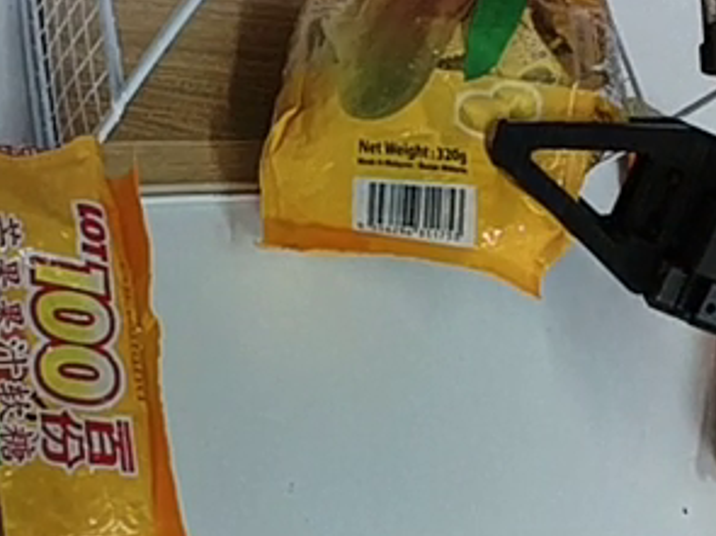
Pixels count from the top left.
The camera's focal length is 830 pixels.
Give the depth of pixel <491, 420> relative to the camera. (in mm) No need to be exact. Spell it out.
three hundred ninety-nine millimetres
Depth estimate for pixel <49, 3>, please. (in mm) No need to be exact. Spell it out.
three hundred six millimetres
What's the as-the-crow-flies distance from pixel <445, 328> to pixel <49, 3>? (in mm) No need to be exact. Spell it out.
two hundred thirty-five millimetres
